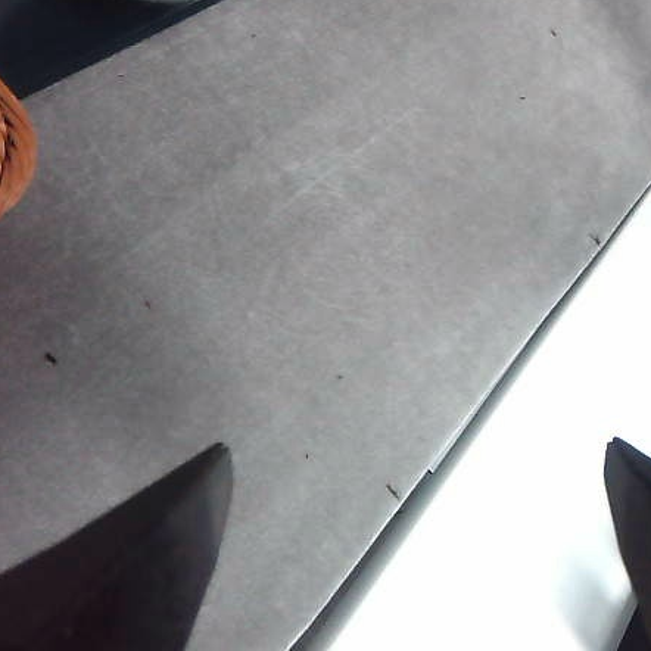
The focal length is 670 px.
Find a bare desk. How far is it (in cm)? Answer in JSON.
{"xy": [321, 240], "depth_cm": 34.2}
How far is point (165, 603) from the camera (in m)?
0.097
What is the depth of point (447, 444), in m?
0.341
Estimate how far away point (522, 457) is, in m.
0.359
